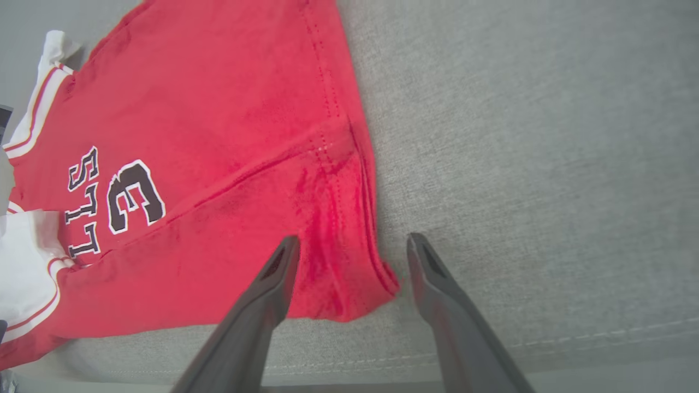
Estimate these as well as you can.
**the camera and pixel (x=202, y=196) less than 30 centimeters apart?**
Yep

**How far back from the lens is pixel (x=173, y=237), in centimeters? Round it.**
16 centimeters

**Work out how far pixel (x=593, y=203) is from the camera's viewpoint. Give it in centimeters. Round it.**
9 centimeters

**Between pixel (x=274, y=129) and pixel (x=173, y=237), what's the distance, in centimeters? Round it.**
9 centimeters

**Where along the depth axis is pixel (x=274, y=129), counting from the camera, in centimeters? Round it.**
14 centimeters

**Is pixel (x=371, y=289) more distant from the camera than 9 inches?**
Nope

